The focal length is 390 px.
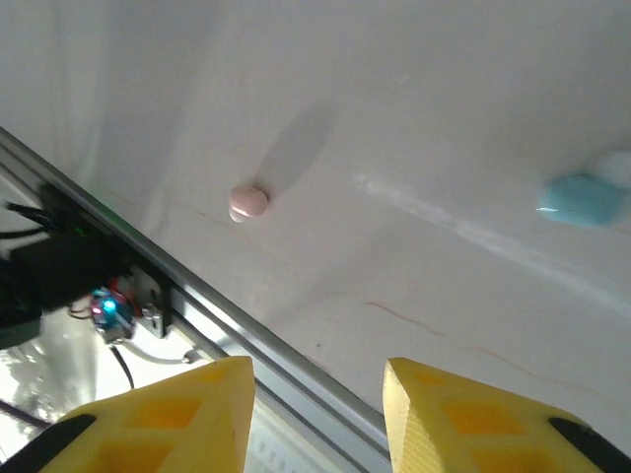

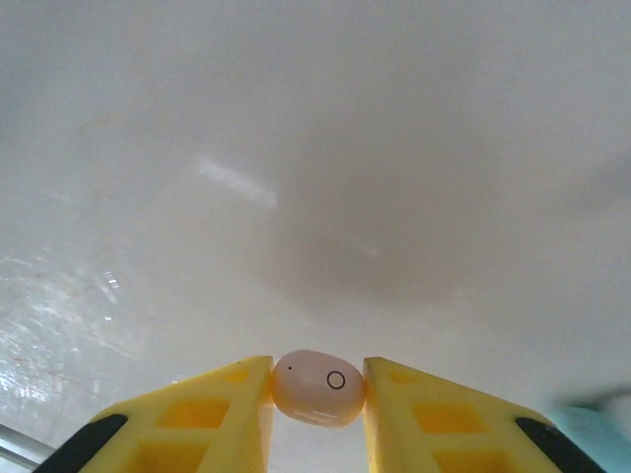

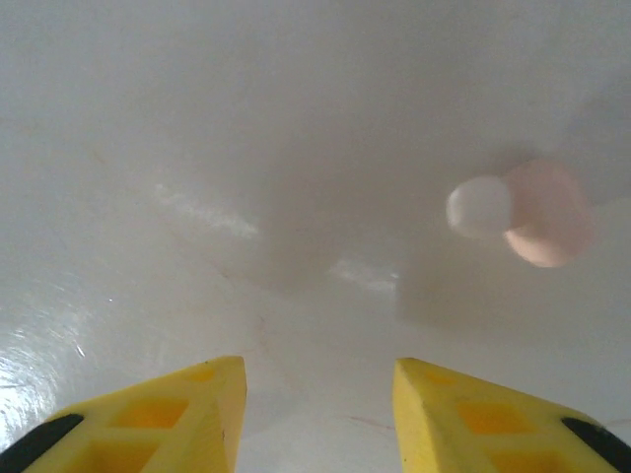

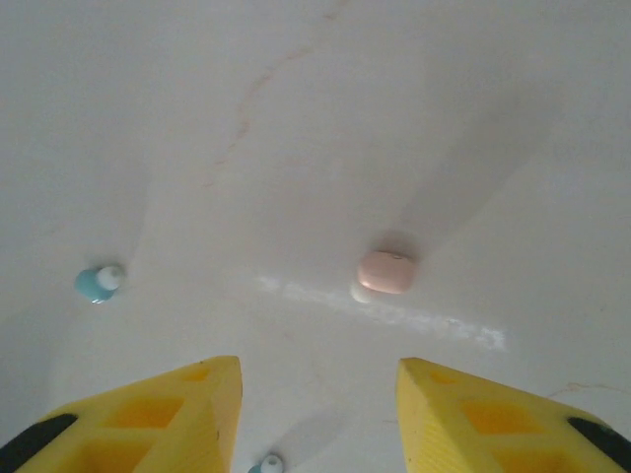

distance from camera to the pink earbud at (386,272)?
About 15.6 cm.

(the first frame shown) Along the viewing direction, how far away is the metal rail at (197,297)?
I'd say 29.1 cm.

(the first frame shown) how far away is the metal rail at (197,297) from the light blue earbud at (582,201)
It comes to 25.0 cm.

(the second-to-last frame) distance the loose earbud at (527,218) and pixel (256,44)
That's roughly 6.8 cm.

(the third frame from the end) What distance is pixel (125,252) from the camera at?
Roughly 11.5 cm.

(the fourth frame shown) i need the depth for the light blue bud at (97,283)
20.6 cm, roughly.

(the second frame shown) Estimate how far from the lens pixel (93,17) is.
Somewhere near 8.6 cm.

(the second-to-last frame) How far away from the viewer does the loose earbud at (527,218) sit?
Depth: 8.3 cm.

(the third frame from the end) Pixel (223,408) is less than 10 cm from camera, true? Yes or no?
Yes.

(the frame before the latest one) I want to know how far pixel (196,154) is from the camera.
It's about 9.2 cm away.

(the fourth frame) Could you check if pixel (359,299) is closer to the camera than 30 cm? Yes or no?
Yes.

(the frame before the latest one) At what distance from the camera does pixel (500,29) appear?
6.9 cm from the camera.

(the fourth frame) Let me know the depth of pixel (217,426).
Around 7.4 cm.

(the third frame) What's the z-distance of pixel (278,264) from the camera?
About 10.2 cm.

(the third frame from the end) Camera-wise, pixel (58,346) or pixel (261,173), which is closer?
That's pixel (261,173).

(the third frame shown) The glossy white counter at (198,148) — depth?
The camera is 9.1 cm from the glossy white counter at (198,148).

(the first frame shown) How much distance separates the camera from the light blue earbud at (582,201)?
Its depth is about 11.4 cm.

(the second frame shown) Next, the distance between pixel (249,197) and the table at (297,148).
Around 1.8 cm.

